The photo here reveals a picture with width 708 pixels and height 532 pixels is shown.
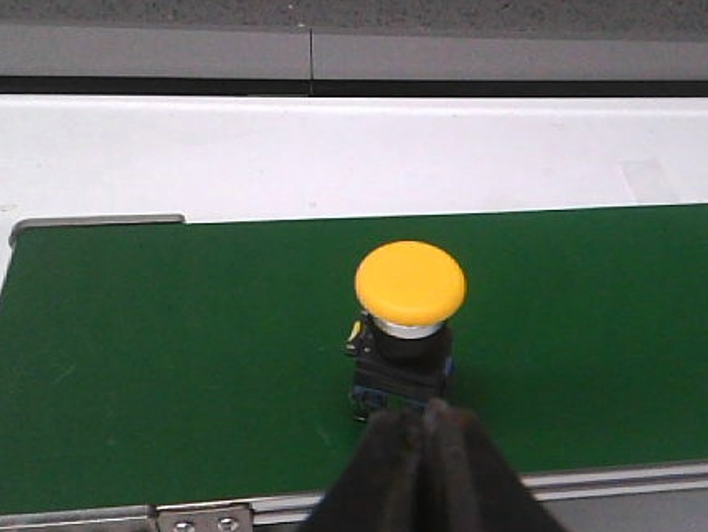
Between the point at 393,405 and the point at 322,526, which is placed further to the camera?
the point at 393,405

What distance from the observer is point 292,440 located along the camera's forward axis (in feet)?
1.04

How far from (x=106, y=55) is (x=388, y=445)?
52.6 centimetres

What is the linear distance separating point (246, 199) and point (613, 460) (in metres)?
0.29

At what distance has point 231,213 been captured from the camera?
507 mm

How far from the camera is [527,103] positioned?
594 mm

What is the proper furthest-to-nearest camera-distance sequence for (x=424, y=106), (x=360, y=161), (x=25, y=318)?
1. (x=424, y=106)
2. (x=360, y=161)
3. (x=25, y=318)

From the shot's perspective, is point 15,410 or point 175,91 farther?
point 175,91

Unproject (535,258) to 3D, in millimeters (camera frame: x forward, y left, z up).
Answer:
(387, -88, 4)

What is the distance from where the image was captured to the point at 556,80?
0.60 m

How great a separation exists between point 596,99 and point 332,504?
565mm

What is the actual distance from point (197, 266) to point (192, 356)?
5.2 centimetres

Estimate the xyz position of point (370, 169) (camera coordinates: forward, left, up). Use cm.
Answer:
(53.9, -1.1, 6.4)

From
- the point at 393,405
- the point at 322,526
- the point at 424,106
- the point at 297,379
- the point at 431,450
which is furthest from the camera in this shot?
the point at 424,106

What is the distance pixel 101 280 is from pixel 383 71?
0.29m

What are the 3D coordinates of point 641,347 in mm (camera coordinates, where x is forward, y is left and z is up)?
(351, -127, -36)

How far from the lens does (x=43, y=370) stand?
1.117 ft

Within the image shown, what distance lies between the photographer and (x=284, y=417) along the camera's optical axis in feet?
1.07

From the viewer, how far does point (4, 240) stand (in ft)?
1.60

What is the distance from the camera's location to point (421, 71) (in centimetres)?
59.1

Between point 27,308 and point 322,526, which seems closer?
point 322,526

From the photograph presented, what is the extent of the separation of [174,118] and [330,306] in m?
0.26

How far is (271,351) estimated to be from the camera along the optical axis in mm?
348
